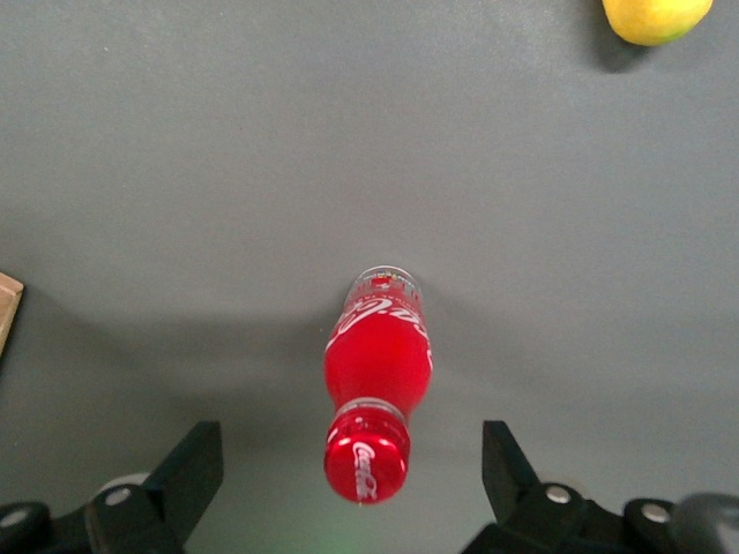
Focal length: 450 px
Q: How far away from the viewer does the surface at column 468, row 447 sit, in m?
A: 0.343 m
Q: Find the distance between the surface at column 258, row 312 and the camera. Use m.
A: 0.320 m
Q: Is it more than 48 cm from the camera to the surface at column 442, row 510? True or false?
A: false
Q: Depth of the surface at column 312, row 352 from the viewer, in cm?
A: 32.7 cm
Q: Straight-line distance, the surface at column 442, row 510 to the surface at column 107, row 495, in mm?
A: 316 mm
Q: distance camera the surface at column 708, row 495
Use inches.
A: 13.7 in
